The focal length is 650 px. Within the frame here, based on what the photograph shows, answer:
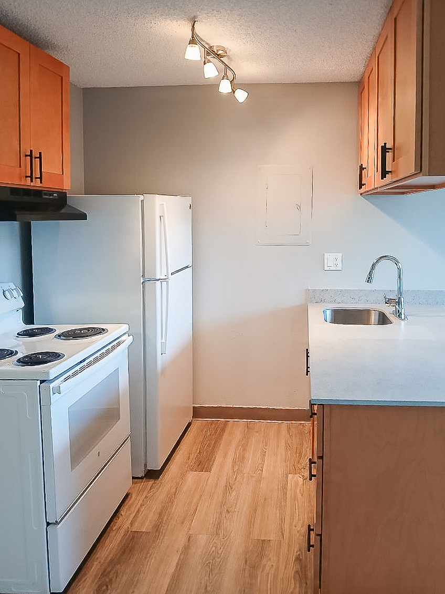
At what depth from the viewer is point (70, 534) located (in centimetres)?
248

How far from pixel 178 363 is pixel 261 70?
1.81 meters

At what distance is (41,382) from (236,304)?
223cm

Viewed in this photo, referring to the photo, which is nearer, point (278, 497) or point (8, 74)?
point (8, 74)

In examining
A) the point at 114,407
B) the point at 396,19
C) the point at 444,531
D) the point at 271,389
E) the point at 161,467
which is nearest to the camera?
the point at 444,531

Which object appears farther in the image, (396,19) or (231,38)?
(231,38)

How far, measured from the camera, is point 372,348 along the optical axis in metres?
2.80

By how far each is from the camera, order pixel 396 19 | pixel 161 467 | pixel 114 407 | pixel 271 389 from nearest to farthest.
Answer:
pixel 396 19 → pixel 114 407 → pixel 161 467 → pixel 271 389

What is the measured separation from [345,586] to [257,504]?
1.14 metres

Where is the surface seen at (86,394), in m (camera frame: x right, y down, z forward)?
(-0.56, 0.40, 2.68)

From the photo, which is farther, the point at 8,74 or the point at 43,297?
the point at 43,297

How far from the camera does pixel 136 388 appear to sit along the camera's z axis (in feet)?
11.5

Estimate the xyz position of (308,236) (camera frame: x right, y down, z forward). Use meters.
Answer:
(0.56, -0.40, 4.27)

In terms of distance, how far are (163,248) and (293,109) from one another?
1.41 metres

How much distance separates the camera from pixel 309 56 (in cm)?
345

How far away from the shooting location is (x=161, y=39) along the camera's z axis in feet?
10.1

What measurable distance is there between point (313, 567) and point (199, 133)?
9.51 ft

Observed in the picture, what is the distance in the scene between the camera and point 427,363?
8.25ft

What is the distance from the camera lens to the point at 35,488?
2.35m

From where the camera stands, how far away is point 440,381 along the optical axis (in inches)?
87.2

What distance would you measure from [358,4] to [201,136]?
1.85 meters

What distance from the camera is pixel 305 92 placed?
419 cm

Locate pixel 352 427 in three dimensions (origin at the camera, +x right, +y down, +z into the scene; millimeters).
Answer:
(415, 414, 2066)
